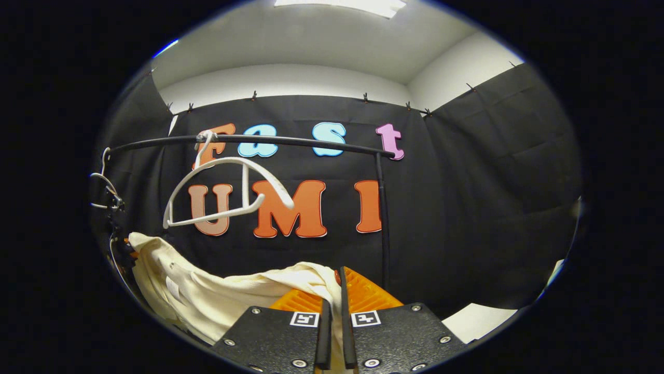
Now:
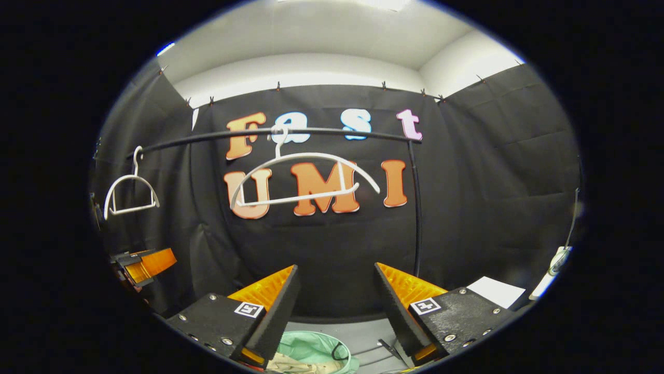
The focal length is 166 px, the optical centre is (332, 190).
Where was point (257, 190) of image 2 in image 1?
[217, 206]
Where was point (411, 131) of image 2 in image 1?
[391, 147]
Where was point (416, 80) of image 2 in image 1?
[403, 95]
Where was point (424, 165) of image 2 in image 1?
[404, 186]
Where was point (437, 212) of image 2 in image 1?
[419, 236]
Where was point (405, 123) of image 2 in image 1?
[385, 138]
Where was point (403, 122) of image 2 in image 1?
[383, 138]
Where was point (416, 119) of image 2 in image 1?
[398, 135]
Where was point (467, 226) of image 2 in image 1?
[454, 250]
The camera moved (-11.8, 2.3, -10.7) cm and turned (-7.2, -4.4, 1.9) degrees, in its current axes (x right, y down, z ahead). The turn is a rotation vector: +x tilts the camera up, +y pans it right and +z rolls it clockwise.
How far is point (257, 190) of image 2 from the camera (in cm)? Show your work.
In image 1: (217, 206)
Lens distortion: too large to triangulate
Depth ≈ 88.5 cm
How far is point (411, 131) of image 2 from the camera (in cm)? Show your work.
In image 1: (391, 147)
Lens distortion: too large to triangulate
Depth ≈ 106.3 cm
